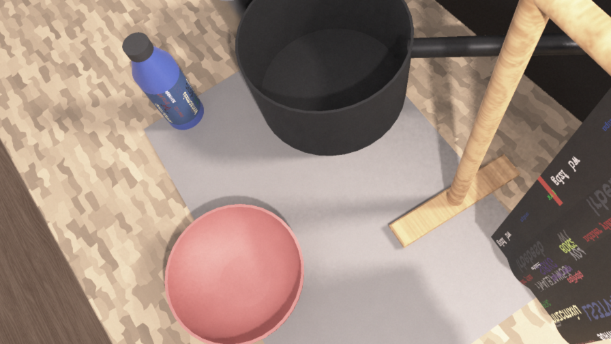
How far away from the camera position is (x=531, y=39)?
294 mm

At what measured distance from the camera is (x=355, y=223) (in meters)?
0.597

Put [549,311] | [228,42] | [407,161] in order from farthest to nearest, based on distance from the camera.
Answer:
[228,42], [407,161], [549,311]

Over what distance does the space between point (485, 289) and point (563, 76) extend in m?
0.626

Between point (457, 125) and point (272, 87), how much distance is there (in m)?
0.244

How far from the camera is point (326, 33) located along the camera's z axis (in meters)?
0.700

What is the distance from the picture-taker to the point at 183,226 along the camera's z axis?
62.7 centimetres

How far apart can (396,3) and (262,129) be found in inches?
8.90

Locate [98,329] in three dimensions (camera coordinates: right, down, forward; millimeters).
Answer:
(-602, 457, 1476)

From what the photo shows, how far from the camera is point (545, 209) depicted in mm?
368

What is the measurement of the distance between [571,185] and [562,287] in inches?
4.97

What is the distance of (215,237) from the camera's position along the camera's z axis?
1.941 ft

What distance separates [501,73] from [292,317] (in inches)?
14.00

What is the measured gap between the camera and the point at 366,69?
2.196ft

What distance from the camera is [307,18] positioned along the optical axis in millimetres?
676

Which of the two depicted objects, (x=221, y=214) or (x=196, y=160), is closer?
(x=221, y=214)

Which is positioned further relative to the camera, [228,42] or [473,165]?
[228,42]

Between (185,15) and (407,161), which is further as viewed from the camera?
(185,15)

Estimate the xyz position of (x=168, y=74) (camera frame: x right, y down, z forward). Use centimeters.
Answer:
(-15.7, -11.1, 57.8)

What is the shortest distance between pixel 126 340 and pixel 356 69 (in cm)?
43.8

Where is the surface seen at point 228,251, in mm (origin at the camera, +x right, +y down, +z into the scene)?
(-91, 94, 599)

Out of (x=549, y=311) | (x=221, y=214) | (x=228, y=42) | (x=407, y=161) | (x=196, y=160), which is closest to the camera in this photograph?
(x=549, y=311)

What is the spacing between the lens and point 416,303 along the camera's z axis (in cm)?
55.4
